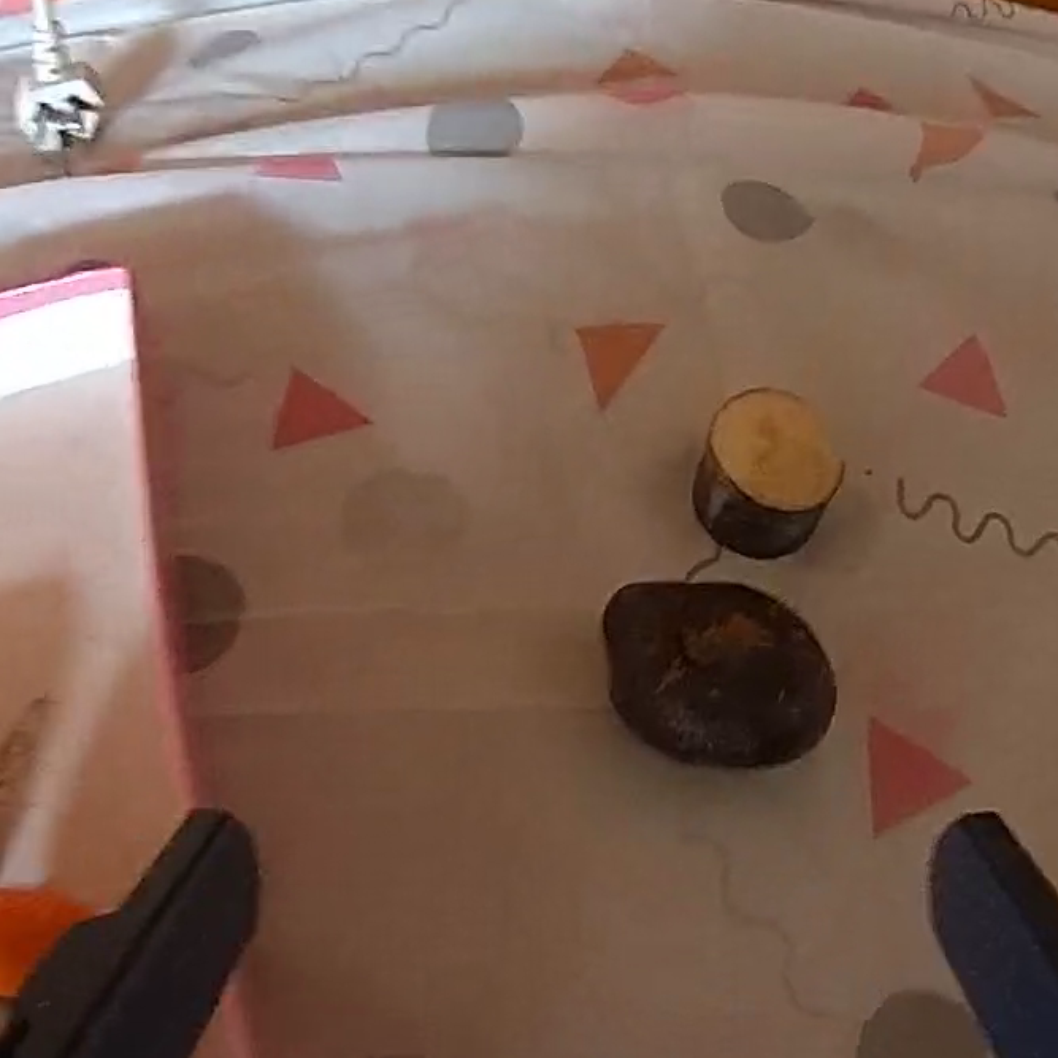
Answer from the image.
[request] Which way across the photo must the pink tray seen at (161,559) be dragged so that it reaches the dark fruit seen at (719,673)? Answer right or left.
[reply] Right
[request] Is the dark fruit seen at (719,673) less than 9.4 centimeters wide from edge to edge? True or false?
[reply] True
